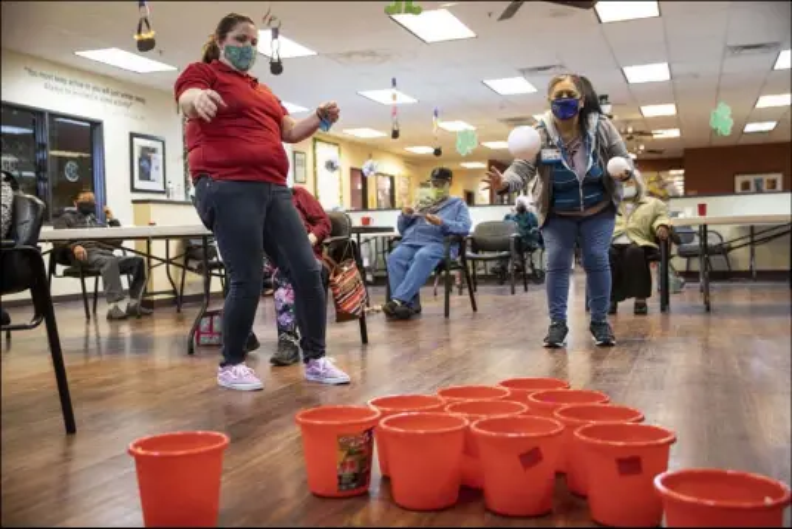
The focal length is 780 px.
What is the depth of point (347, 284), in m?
3.23
